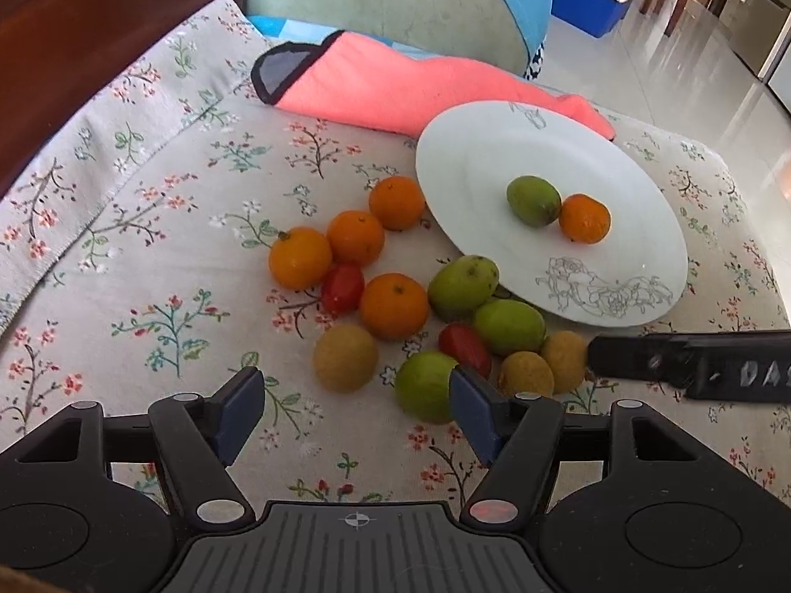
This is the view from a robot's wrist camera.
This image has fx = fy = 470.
Operator: In the wrist camera's frame, what's the left/right, up/down and forward/back translation from the small orange fruit at x=300, y=258 to the green fruit at x=422, y=377? Use cm.
Robot: right: 5.4; down: 4.9; back: 3.1
Operator: Would the small orange fruit at x=300, y=258 be narrow enough for fingers opened to 7.1 cm? (yes/no)
Robot: yes
Operator: Moving the plate at x=623, y=280 toward the small orange fruit at x=300, y=258: is that a move to the left or to the right in this view?
Robot: left
